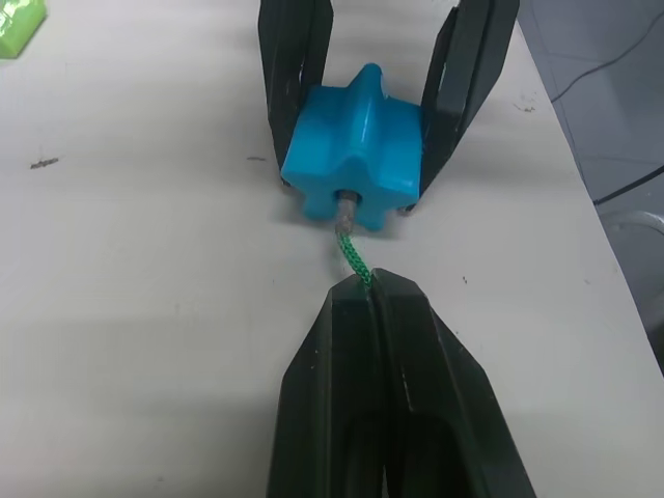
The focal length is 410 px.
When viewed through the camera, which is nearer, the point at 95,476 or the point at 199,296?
the point at 95,476

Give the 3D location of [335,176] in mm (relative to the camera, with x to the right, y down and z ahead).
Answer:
(1, -17, 100)

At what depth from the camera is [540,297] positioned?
109 millimetres

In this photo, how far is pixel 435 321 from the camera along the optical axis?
0.075 metres

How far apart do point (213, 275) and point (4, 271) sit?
0.054 m

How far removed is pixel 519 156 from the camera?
0.135 m

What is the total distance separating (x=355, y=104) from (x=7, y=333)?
3.98 inches

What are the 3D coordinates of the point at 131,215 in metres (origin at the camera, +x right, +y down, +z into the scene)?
(-0.057, -0.009, 0.114)

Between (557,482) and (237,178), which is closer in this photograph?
(557,482)

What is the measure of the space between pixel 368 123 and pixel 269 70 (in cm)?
3.3

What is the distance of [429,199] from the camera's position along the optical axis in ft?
0.402

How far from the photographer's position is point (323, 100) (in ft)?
0.364

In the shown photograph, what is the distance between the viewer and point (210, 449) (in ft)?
0.280

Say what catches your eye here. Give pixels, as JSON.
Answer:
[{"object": "lace", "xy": [353, 252]}]

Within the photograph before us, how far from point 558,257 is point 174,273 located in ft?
0.350

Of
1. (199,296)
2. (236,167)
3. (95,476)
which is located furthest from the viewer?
(236,167)

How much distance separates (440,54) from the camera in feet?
0.347

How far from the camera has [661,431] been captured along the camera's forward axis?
93 mm
